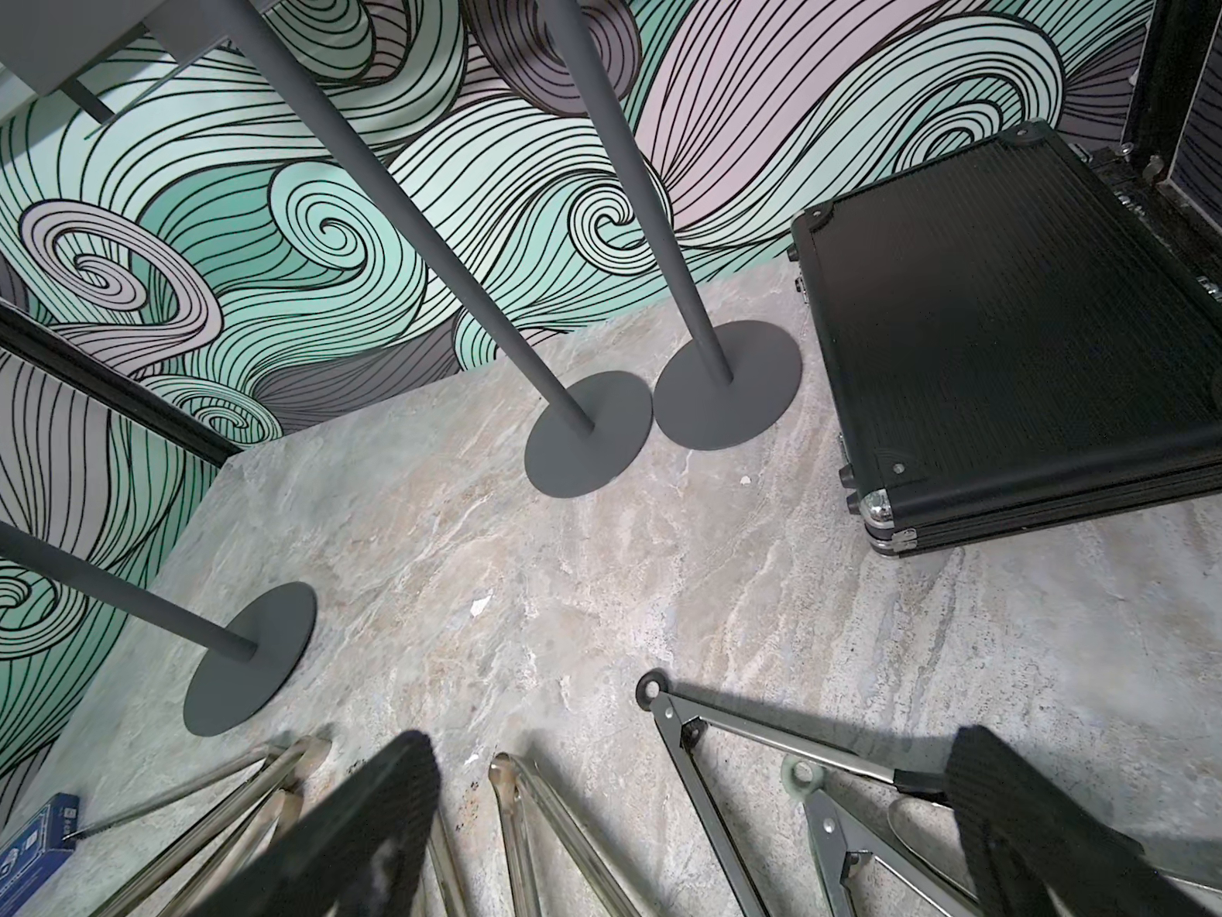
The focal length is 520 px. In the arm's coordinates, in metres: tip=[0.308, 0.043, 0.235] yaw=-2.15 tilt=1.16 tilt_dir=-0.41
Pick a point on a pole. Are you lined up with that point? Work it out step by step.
Pole: at (262, 46)
Spot straight below the gripper: (842, 852)
Gap right in the picture ≈ -0.202 m
Gap up in the picture ≈ 0.302 m
Picture right, in the arm's axes = (cos(yaw), sin(yaw)) = (cos(-2.15), sin(-2.15)) = (-0.547, -0.837)
Picture up, in the arm's axes = (-sin(yaw), cos(yaw)) = (0.837, -0.547)
Move = gap right × picture right + gap up × picture up = -0.202 × (-0.547, -0.837) + 0.302 × (0.837, -0.547) = (0.363, 0.004) m
Target = tip + move = (0.308, 0.043) + (0.363, 0.004) = (0.671, 0.047) m
Length of the move = √(0.363² + 0.004²) = 0.363 m
Lined up (within 0.02 m)? 0.363 ≥ 0.02, so no
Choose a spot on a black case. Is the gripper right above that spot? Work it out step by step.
Black case: at (1052, 385)
Spot straight below the gripper: (842, 852)
Gap right in the picture ≈ 0.160 m
Gap up in the picture ≈ 0.200 m
Picture right, in the arm's axes = (cos(yaw), sin(yaw)) = (cos(-2.15), sin(-2.15)) = (-0.547, -0.837)
Picture up, in the arm's axes = (-sin(yaw), cos(yaw)) = (0.837, -0.547)
Move = gap right × picture right + gap up × picture up = 0.160 × (-0.547, -0.837) + 0.200 × (0.837, -0.547) = (0.080, -0.243) m
Target = tip + move = (0.308, 0.043) + (0.080, -0.243) = (0.388, -0.200) m
Length of the move = √(0.080² + (-0.243)²) = 0.256 m
Lined up (within 0.02 m)? 0.256 ≥ 0.02, so no
